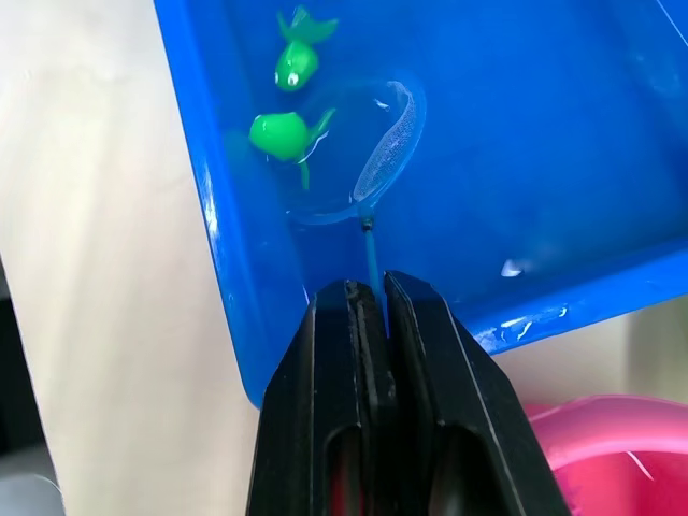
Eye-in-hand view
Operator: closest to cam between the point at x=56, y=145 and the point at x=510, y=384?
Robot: The point at x=510, y=384.
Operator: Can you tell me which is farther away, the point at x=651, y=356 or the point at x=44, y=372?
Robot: The point at x=44, y=372.
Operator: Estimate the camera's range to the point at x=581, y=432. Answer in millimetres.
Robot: Approx. 102mm.
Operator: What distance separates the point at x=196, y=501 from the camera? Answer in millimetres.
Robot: Approx. 185mm.
